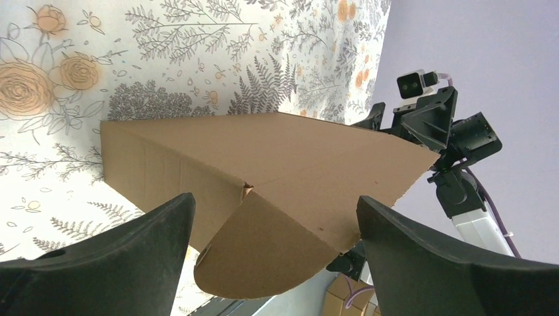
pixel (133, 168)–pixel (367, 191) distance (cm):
18.0
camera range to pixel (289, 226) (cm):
13.0
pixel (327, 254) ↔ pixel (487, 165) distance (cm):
77.3
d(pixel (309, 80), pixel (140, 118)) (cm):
31.0
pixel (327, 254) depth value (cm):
11.8
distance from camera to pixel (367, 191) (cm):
17.7
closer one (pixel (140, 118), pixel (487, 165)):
pixel (140, 118)
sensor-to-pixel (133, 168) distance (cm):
22.7
